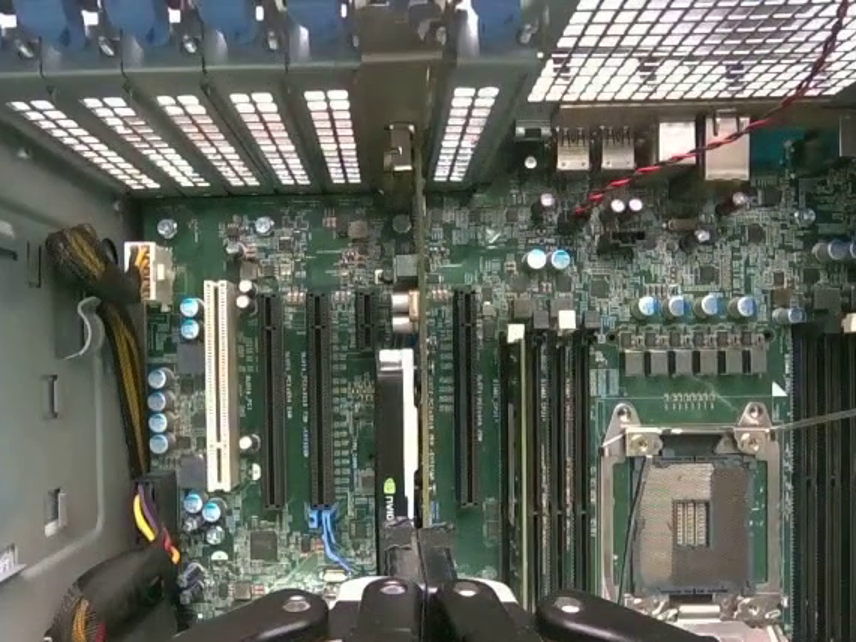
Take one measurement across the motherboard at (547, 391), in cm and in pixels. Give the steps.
Physical size ≈ 27.3 cm
Edge pixels: (150, 391), (793, 391)
Size in pixels = 793 - 150 = 643 px
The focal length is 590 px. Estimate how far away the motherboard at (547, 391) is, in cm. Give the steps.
Distance from the camera = focal length × physical size / size in pixels = 590 × 27.3 / 643 = 25.0 cm
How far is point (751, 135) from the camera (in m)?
0.235
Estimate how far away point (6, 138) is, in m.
0.173
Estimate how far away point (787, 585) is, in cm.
24.8
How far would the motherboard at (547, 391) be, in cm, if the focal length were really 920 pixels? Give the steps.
Distance from the camera = focal length × physical size / size in pixels = 920 × 27.3 / 643 = 39.1 cm
